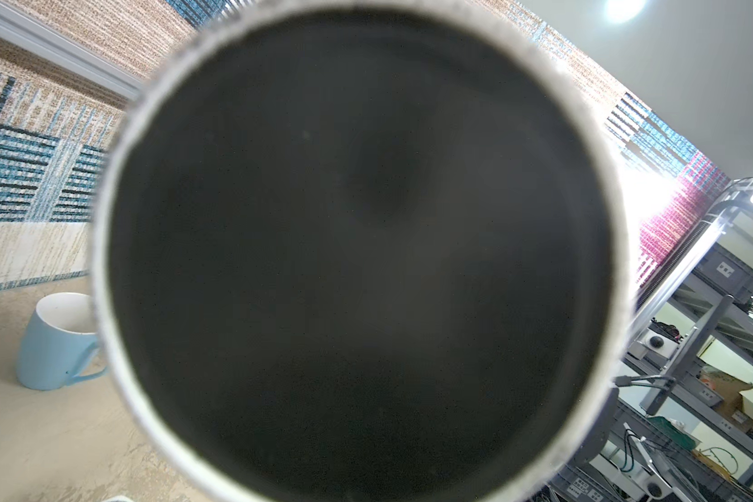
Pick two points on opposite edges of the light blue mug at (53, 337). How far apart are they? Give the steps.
Actual size ≈ 11.8 cm
Opposite edges: (44, 297), (65, 385)
Apparent size = √((65 − 44)² + (385 − 297)²) = 90 px
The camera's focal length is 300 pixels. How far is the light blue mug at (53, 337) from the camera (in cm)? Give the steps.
Distance = focal length × actual size / apparent size = 300 × 11.8 / 90 = 39.3 cm
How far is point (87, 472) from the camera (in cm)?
37.0
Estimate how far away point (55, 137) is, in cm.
45.9
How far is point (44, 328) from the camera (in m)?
0.372
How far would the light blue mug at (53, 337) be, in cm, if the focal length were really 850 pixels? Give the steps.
Distance = focal length × actual size / apparent size = 850 × 11.8 / 90 = 111.4 cm
